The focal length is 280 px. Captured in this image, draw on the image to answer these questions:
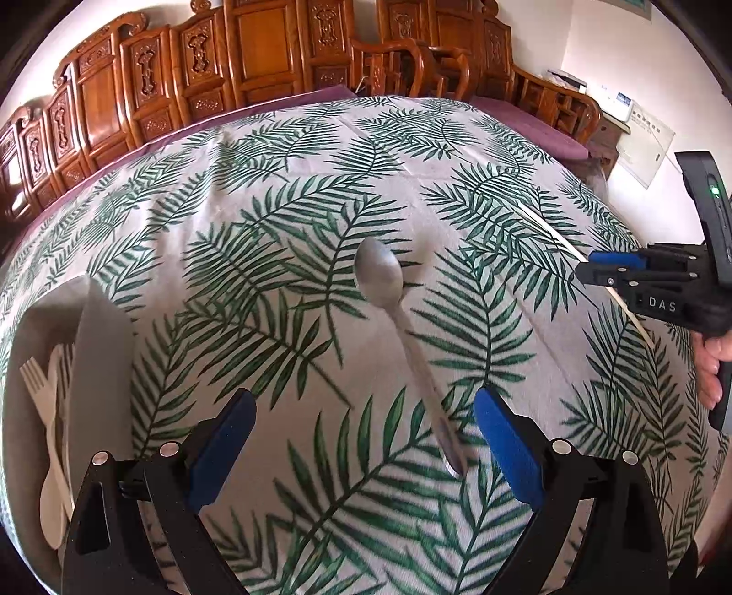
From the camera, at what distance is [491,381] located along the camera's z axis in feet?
0.466

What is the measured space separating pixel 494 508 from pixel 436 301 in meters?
0.125

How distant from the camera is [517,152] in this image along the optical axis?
1.062ft

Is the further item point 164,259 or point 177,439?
point 164,259

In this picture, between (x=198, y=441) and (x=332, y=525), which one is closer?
(x=198, y=441)

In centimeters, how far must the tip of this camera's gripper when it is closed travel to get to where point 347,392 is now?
1.3

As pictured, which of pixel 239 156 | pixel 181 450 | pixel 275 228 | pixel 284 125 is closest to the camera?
pixel 181 450

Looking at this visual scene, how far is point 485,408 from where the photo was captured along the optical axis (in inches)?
4.06

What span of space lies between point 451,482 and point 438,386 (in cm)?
5.1

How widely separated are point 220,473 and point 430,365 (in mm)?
114

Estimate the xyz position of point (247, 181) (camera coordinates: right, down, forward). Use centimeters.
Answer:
(-11.8, -13.0, 24.3)

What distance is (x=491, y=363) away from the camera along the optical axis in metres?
0.148

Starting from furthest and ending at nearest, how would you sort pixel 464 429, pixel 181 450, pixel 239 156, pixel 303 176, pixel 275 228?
pixel 239 156
pixel 303 176
pixel 275 228
pixel 464 429
pixel 181 450

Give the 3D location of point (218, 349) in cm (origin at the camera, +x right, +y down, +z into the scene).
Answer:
(-8.6, 2.2, 14.7)

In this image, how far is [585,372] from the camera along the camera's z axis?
143 mm

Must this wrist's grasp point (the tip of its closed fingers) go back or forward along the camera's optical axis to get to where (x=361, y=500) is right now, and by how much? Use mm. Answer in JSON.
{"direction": "back", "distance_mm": 22}

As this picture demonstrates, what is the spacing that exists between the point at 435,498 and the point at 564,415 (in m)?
0.091

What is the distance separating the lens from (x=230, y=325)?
15.7cm

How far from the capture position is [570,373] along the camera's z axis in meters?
0.143

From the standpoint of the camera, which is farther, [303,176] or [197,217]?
[303,176]

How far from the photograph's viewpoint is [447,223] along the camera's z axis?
0.212 m

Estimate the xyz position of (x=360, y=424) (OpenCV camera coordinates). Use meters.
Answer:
(-0.003, 0.055, 0.129)

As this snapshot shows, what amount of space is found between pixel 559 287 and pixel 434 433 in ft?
0.496

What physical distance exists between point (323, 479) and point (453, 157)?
333mm

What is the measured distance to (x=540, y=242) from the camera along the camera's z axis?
20.8 cm

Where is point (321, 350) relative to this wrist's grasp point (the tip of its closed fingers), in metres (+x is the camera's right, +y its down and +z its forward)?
(-0.023, -0.014, 0.020)

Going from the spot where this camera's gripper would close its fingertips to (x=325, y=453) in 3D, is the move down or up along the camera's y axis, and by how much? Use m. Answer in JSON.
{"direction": "down", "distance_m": 0.033}
